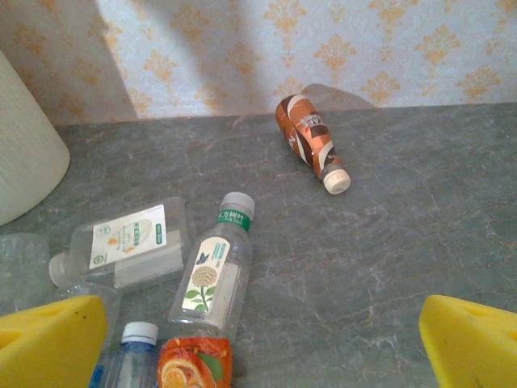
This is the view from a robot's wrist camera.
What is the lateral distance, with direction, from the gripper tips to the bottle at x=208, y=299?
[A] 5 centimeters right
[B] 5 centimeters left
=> B
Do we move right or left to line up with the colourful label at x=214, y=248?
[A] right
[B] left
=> B
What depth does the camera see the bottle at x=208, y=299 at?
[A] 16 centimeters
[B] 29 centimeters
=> B
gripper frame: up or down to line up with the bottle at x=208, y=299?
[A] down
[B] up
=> A
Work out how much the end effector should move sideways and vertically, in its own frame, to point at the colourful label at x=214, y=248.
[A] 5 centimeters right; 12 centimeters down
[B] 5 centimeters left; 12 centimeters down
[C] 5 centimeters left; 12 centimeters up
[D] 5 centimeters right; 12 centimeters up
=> B
